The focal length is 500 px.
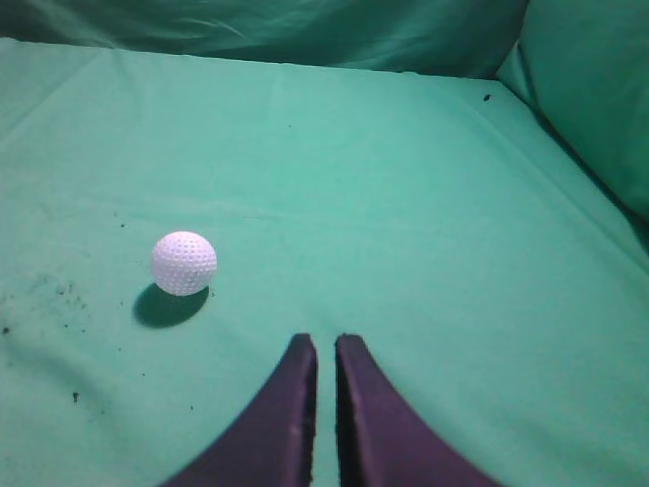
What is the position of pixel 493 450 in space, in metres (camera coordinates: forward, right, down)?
(0.249, 0.083, 0.112)

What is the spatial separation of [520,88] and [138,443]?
594 millimetres

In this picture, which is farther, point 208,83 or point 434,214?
point 208,83

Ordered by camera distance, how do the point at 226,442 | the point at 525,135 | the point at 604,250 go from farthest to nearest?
the point at 525,135 → the point at 604,250 → the point at 226,442

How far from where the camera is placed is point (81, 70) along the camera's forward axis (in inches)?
23.81

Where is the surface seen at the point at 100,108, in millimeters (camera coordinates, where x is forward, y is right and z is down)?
(526, -237, -123)

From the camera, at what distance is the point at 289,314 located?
31.3cm

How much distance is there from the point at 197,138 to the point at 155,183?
8.6 cm

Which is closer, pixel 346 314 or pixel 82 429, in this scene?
pixel 82 429

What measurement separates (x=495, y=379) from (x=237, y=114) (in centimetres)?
38.3

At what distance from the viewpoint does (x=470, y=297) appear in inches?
13.25

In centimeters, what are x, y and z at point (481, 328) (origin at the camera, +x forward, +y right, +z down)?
(31.5, 9.7, 6.5)

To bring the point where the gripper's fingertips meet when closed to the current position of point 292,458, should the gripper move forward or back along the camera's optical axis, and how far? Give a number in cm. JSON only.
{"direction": "back", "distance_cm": 5.3}

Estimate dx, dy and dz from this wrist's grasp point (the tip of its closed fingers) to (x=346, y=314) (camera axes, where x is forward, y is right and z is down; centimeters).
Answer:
(19.5, 1.4, 3.1)

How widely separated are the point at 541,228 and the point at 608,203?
8.9 centimetres

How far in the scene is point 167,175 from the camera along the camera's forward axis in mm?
432

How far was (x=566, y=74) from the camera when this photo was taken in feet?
1.760

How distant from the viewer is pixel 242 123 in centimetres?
52.4

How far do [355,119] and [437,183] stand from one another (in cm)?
14.3

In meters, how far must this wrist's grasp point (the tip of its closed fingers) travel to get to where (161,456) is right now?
0.161

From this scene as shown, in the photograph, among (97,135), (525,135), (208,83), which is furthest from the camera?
(208,83)

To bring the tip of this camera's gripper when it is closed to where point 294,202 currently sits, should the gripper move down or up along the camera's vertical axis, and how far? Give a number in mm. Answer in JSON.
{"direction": "up", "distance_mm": 44}

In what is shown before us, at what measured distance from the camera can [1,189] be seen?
39.5cm

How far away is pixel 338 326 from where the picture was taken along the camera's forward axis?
30.7cm

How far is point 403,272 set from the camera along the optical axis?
1.157 feet

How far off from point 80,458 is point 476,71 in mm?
661

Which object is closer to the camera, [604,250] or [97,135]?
[604,250]
